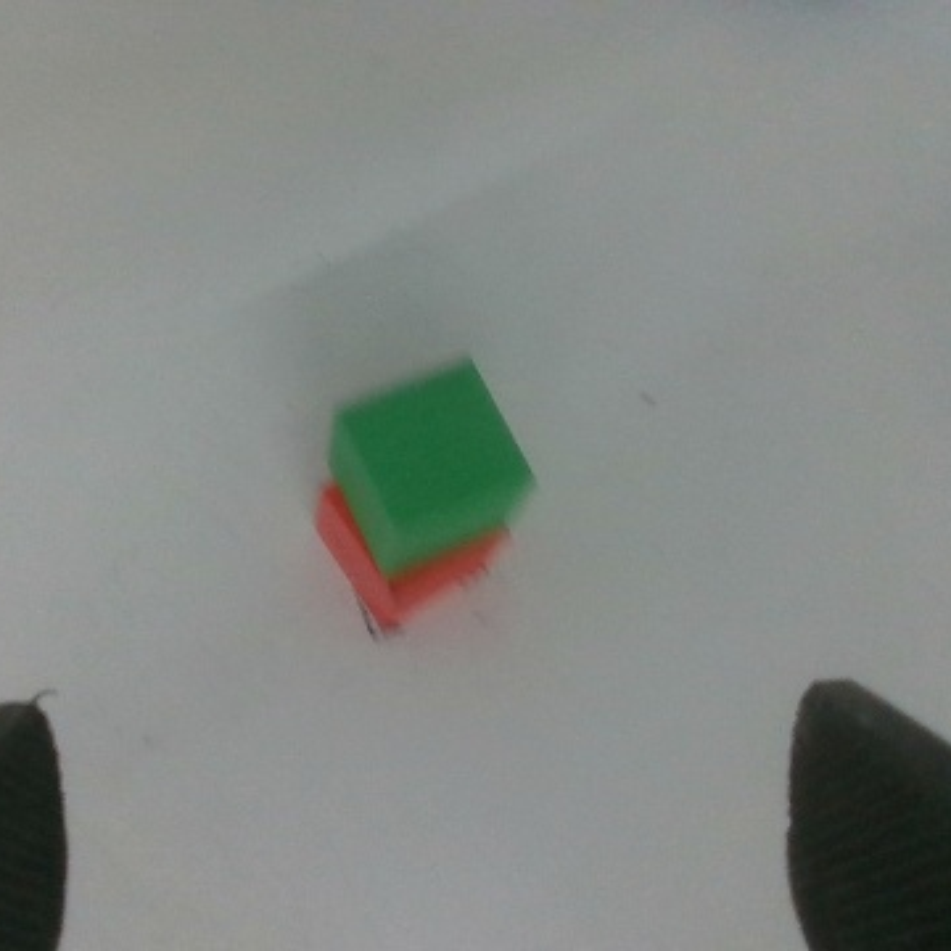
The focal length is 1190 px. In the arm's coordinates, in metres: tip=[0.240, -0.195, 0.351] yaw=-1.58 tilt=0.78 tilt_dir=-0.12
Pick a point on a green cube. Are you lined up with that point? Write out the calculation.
Green cube: at (429, 460)
Where the gripper would land if lowered straight down: (323, 916)
Offset right in the picture: about 0.031 m
Offset up in the picture: about 0.126 m
Picture right, in the arm's axes = (cos(yaw), sin(yaw)) = (cos(-1.58), sin(-1.58)) = (-0.009, -1.000)
Picture up, in the arm's axes = (-sin(yaw), cos(yaw)) = (1.000, -0.009)
Move = offset right * picture right + offset up * picture up = 0.031 * (-0.009, -1.000) + 0.126 * (1.000, -0.009) = (0.126, -0.032) m
Target = tip + move = (0.240, -0.195) + (0.126, -0.032) = (0.366, -0.227) m
Length of the move = sqrt(0.126^2 + (-0.032)^2) = 0.130 m
Lined up (within 0.02 m)? 0.130 >= 0.02, so no
